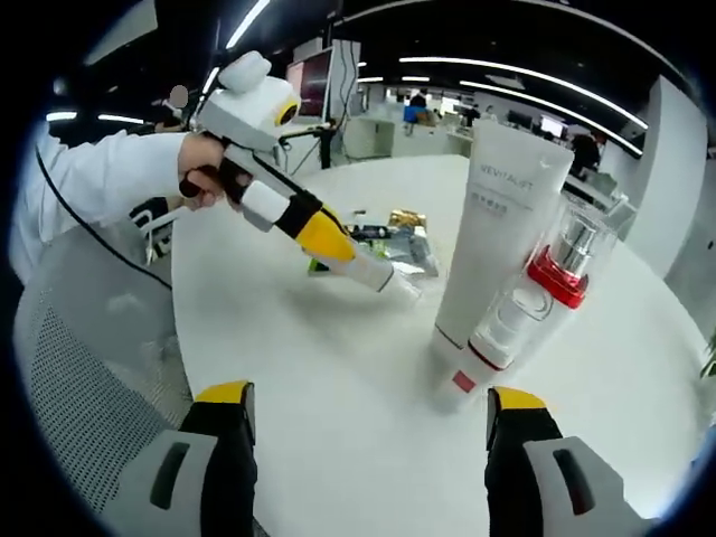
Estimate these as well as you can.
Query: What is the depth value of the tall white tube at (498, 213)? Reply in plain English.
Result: Maybe 11.2 cm.
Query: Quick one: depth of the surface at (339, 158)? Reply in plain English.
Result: I'd estimate 347.5 cm.
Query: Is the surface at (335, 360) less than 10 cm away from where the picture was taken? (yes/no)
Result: No
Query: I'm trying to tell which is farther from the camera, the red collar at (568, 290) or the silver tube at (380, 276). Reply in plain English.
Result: The silver tube.
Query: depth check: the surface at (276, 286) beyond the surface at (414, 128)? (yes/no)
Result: No
